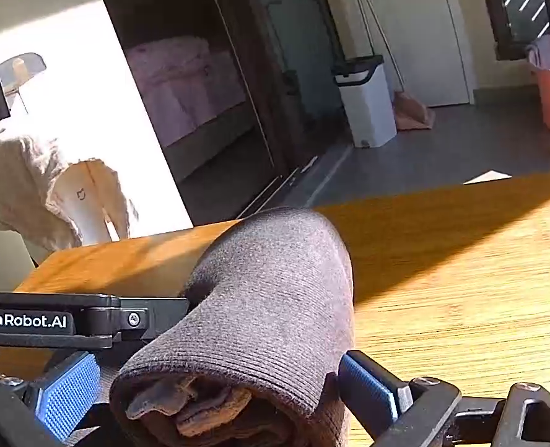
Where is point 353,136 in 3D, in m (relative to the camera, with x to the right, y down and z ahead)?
(0.376, -0.408, 2.137)

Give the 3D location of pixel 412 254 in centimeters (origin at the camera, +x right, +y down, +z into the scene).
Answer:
(9.7, 2.1, 31.5)

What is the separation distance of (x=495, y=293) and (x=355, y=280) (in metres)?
0.096

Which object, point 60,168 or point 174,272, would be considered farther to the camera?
point 60,168

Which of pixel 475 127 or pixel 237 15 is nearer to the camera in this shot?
pixel 237 15

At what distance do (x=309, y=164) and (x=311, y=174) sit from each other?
0.271 feet

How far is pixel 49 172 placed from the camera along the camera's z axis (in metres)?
0.501

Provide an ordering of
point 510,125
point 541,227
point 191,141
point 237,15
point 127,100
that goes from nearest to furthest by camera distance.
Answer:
point 541,227 < point 127,100 < point 237,15 < point 510,125 < point 191,141

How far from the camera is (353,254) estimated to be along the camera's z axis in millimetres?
337

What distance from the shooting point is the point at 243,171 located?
2.121 metres

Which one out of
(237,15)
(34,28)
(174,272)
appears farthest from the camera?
(237,15)

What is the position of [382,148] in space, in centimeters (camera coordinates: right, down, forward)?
(49.8, -34.6, 207.8)

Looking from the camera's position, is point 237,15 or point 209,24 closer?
point 237,15

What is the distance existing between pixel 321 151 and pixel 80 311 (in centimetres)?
200.8

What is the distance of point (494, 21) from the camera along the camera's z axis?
6.798 ft

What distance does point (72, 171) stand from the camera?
56.2 cm

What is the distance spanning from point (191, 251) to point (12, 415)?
0.352 m

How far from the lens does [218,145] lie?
7.810ft

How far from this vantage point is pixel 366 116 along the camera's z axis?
6.657 ft

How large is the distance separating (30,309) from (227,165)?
2150mm

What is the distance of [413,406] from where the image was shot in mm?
85

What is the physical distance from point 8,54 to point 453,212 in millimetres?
807

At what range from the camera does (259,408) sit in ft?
0.411
